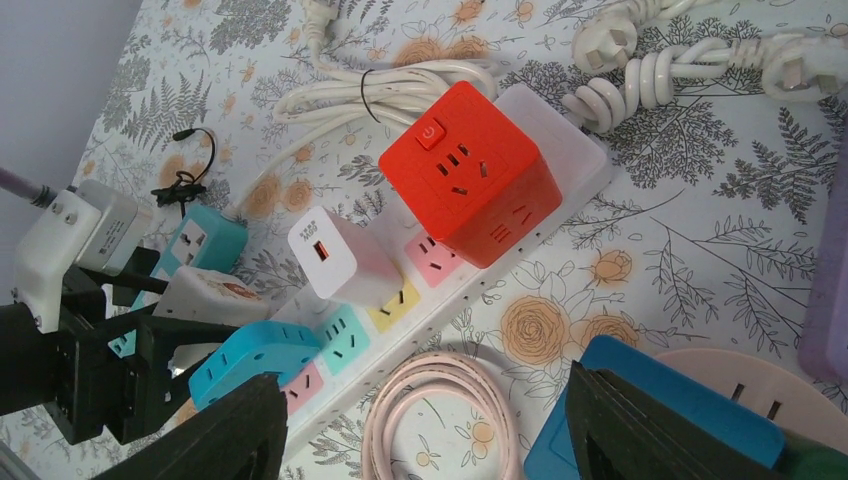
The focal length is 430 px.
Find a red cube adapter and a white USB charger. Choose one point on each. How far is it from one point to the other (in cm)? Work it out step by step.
Red cube adapter: pixel (470, 185), depth ~ 18.6 cm
White USB charger: pixel (340, 262), depth ~ 21.8 cm
Difference across the image ~ 7.1 cm
Depth difference = 21.8 - 18.6 = 3.2 cm
Distance = sqrt(difference across the image**2 + depth difference**2) = sqrt(7.1**2 + 3.2**2) = 7.8 cm
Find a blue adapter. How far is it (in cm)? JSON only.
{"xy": [255, 355], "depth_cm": 22.8}
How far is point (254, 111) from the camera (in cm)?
41.0
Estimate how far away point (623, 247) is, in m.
0.236
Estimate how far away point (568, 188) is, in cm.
22.6
